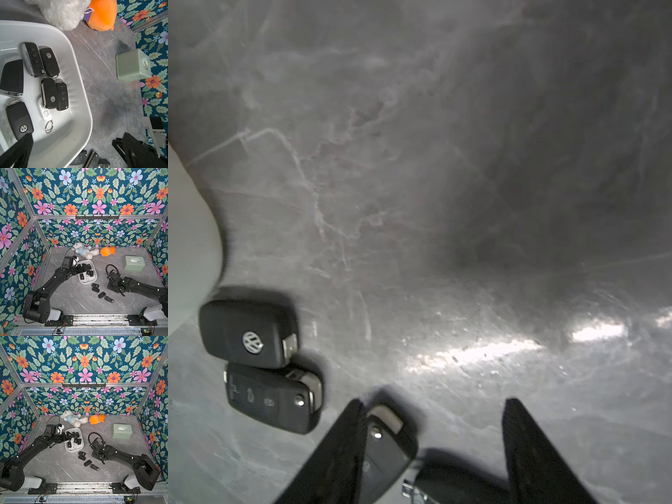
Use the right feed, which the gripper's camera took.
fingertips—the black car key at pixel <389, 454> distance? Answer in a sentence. The gap from the gripper tips to the black car key at pixel <389, 454> is around 7.5 cm.
